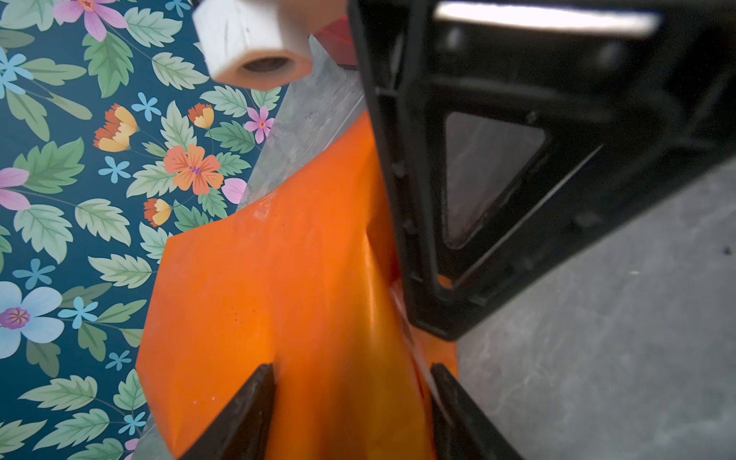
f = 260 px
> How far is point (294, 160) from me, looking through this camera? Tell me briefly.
337 millimetres from the camera.
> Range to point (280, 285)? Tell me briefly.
Maybe 110 millimetres.
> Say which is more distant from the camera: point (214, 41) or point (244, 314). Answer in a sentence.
It would be point (244, 314).
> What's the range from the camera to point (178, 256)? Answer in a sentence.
I'd estimate 197 millimetres.
